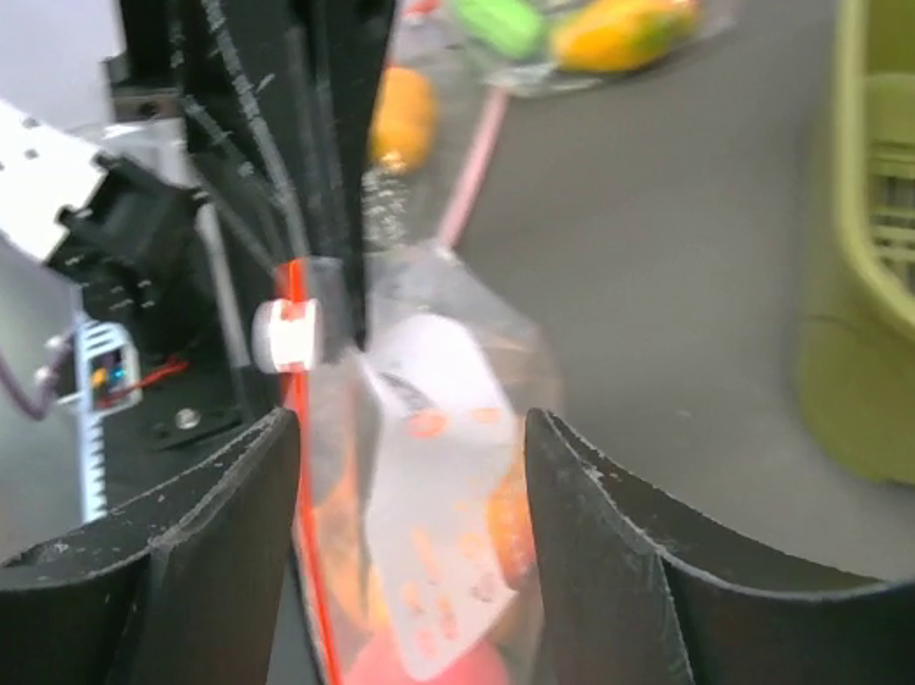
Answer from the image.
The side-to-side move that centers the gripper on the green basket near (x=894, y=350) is 20.7 centimeters right.
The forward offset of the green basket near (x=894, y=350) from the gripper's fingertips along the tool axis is 10.2 centimeters.
